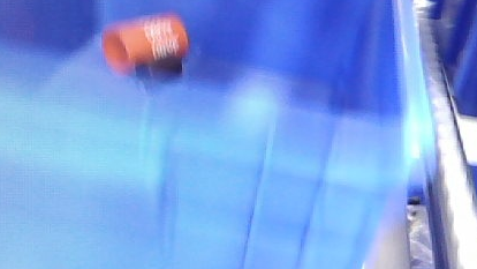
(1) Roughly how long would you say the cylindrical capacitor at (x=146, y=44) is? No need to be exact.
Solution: 9 centimeters.
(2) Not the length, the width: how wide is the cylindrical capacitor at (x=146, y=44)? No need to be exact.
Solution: 5 centimeters.
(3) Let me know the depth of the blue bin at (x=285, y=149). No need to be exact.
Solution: 25 centimeters.
